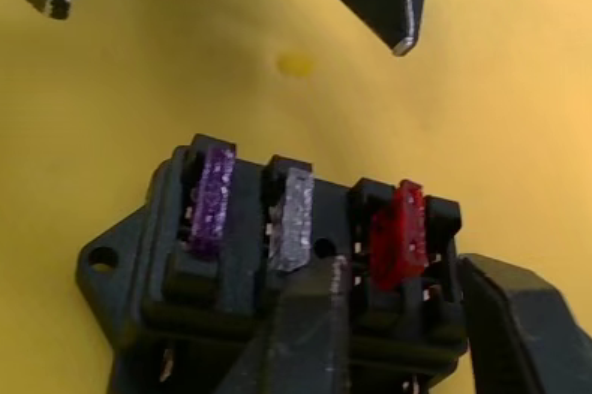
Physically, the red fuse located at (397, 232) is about 0.8in in length.
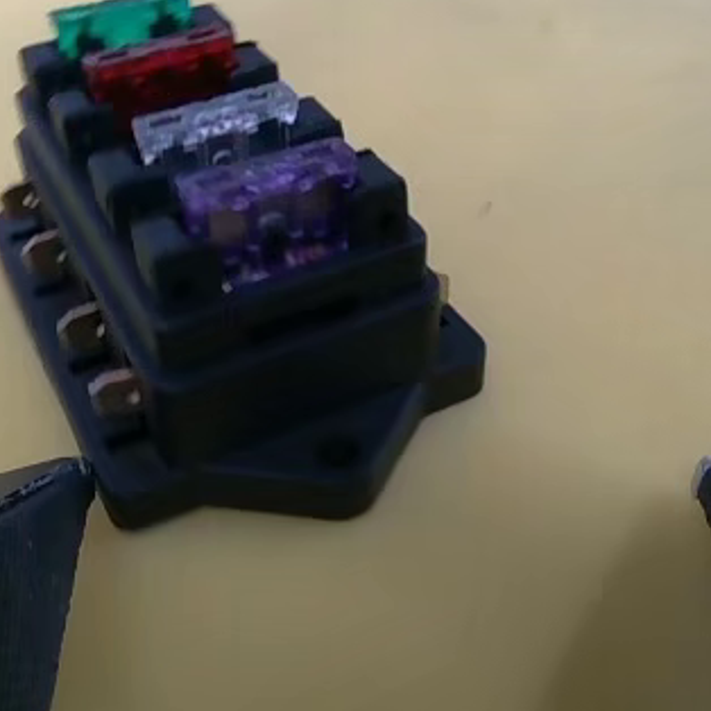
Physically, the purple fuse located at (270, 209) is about 0.7in in length.
